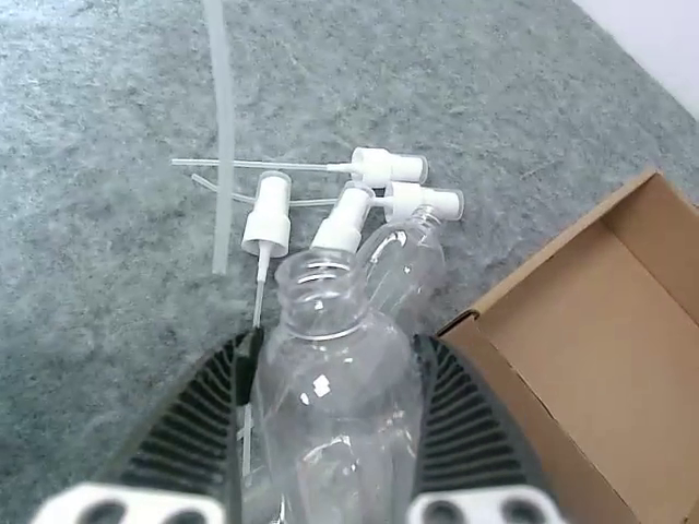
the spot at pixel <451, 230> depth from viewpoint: 0.297 m
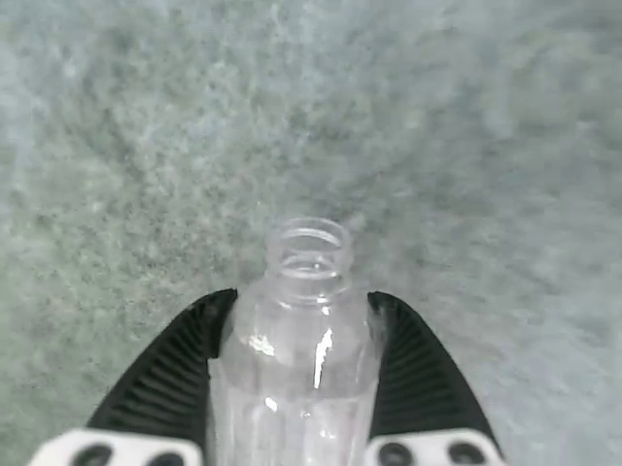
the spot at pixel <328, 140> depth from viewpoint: 0.122 m
